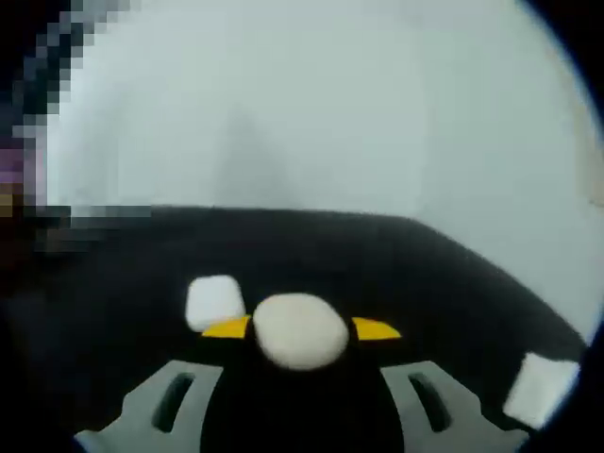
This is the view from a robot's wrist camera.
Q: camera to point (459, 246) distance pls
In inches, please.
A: 12.4 inches
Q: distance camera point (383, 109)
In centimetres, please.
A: 49.7 centimetres
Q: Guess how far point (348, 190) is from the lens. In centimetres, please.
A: 57.7 centimetres
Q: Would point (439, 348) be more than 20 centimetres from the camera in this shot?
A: no
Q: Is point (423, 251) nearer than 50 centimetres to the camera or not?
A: yes
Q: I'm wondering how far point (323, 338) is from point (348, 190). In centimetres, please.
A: 53.2 centimetres
